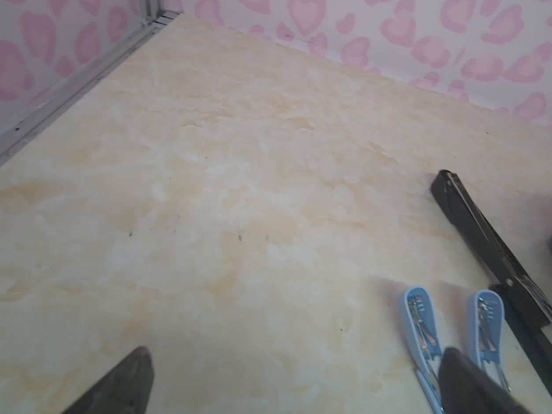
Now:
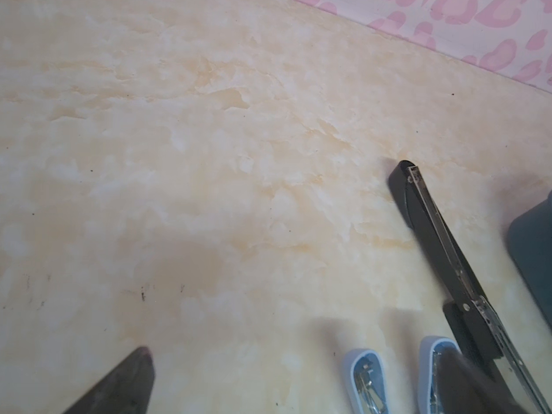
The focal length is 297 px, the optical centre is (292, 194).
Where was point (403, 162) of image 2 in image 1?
[443, 171]
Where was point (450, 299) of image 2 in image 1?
[495, 282]
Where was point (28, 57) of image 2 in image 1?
[169, 91]
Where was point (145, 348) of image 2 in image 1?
[241, 271]
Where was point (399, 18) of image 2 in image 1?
[434, 77]
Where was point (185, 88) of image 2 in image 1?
[268, 114]
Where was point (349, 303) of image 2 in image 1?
[400, 270]
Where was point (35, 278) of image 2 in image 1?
[170, 215]
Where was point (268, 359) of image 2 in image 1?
[333, 297]
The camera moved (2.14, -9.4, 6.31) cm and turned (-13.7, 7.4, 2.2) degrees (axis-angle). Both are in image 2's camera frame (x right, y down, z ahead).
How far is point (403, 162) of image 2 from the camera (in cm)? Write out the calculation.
Match in image 1: (443, 171)
Lens distortion: small
With the camera's turn undone = (443, 171) rotated by (13.7, -7.4, -2.2) degrees = (401, 95)
Parallax in y = 95 - 162 = -67 px
Pixels from centre = 95 - 194 = -99 px
Depth = (focal length × move down - pixels from centre × move ahead) / parallax = (297 × (-9.4) - (-99) × 6.31) / (-67) = (-2791.8 - (-624.69)) / (-67) = -2167.11 / (-67) = 32.3 cm
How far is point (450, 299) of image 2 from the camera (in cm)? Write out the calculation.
Match in image 1: (495, 282)
Lens distortion: small, but non-square pixels can throw off triangulation
Estimated depth ≈ 28.7 cm
